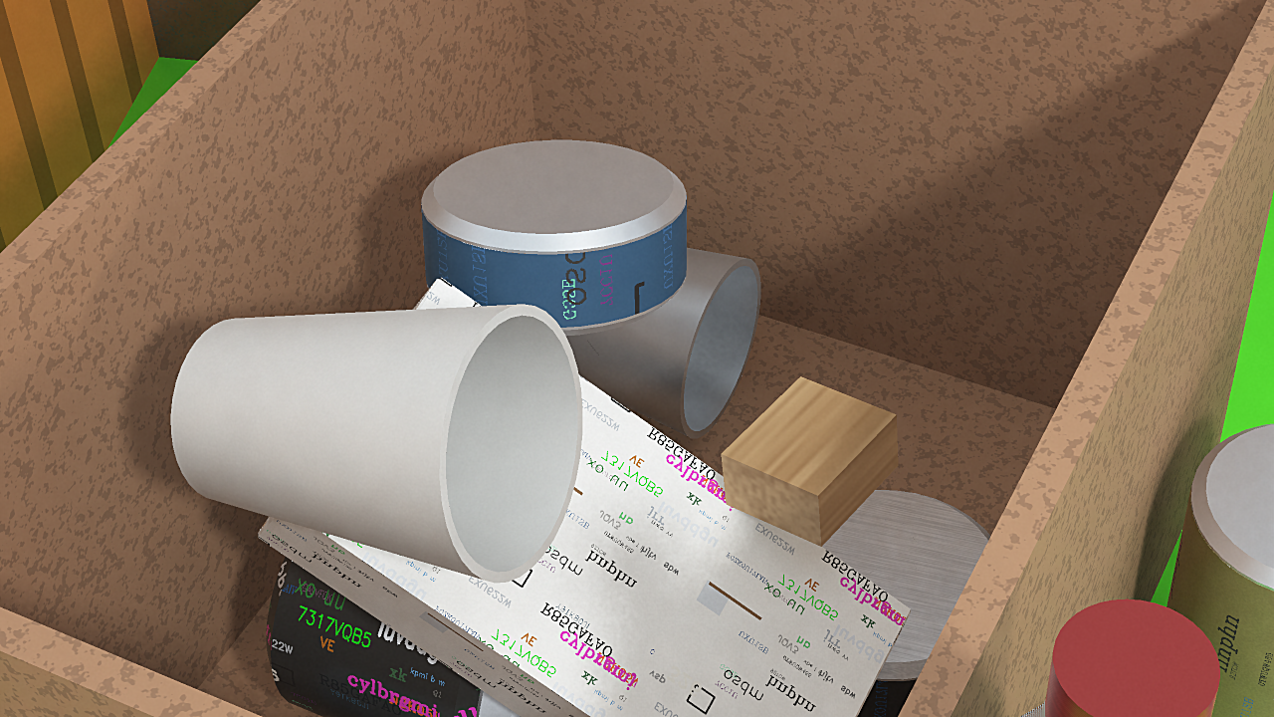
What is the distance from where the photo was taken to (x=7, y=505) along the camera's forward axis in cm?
66.3

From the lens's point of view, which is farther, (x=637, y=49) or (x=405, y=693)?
(x=637, y=49)

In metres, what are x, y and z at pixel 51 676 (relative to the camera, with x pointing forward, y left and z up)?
(0.536, 0.138, -0.075)

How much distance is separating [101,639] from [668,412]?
228 mm

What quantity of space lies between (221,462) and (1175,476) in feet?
1.095

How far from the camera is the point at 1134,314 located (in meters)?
0.608

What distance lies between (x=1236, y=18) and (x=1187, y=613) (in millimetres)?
192

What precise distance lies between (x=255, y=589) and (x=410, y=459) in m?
0.255

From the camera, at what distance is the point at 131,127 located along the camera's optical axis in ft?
2.231

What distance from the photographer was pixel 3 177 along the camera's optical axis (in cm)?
92.4

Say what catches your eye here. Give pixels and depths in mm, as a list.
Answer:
- can (559, 231): 693 mm
- cup (381, 427): 588 mm

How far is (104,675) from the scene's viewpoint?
533 millimetres

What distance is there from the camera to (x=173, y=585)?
764 millimetres

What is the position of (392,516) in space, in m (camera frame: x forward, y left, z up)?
(0.594, 0.064, -0.041)

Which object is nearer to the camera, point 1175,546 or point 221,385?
point 221,385

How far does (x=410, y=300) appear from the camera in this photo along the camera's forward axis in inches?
33.92

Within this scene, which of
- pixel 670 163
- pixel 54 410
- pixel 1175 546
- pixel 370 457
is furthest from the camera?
pixel 670 163

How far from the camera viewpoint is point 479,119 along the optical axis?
2.848ft
